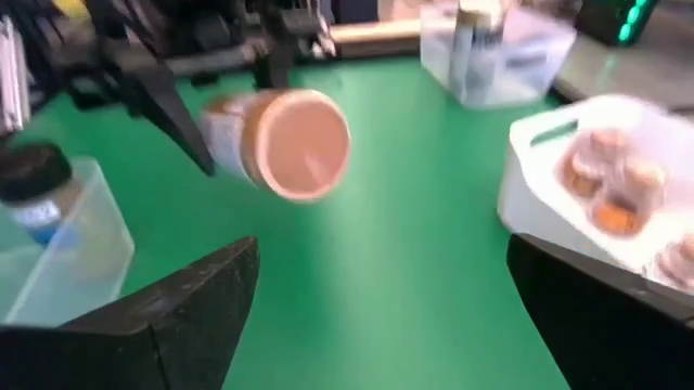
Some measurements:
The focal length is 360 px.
<question>Is the part of the white tray at [540, 210] lost if only the right half of the frame is kept?</question>
<answer>no</answer>
<question>If the tan-lidded jar at [275, 131] were put where the spice jar at [627, 200] is and the spice jar at [627, 200] where the tan-lidded jar at [275, 131] is, would the spice jar at [627, 200] be moving away from the camera?</question>
<answer>no</answer>
<question>Mirror the photo across its vertical centre line. From the spice jar at [627, 200], which way is the tan-lidded jar at [275, 131] now, left or right?</question>
<answer>right</answer>
<question>Gripper's leading side when heading for the spice jar at [627, 200], camera view: left or right?</question>
<answer>right</answer>
<question>With y measured downward from the top of the image, whose center has the higher y number, the spice jar at [627, 200] or the tan-lidded jar at [275, 131]?</question>
<answer>the spice jar</answer>
